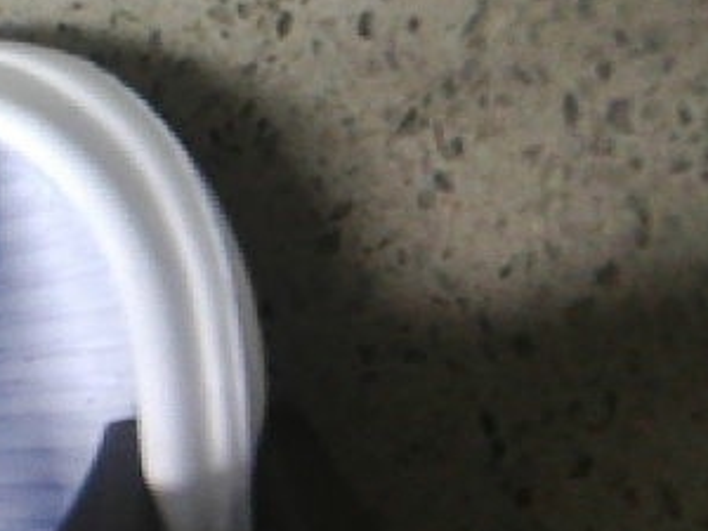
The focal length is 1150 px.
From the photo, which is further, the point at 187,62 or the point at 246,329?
the point at 187,62

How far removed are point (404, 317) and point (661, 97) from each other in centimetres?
3.5

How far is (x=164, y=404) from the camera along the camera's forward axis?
10.4cm

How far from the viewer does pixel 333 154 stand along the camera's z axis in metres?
0.132

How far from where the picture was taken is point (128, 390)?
136 mm

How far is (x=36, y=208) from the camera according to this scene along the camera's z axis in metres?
0.137

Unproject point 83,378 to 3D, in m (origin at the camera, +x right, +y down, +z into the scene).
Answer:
(-0.033, 0.014, 0.139)

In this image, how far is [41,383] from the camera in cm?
14.1

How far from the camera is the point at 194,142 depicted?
14.1 cm

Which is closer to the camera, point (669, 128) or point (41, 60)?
point (669, 128)

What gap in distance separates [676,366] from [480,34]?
39mm

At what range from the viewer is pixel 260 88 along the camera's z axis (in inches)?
5.37

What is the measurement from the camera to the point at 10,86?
0.421 ft

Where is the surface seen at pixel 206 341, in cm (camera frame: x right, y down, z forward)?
(-1.4, 0.7, 10.9)

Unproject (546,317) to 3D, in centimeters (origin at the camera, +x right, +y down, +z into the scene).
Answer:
(1.9, 0.5, 12.2)

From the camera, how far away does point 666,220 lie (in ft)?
0.384

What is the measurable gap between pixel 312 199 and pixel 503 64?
0.026 m

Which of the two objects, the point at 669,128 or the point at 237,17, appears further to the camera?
the point at 237,17

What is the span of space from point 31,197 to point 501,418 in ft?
0.198
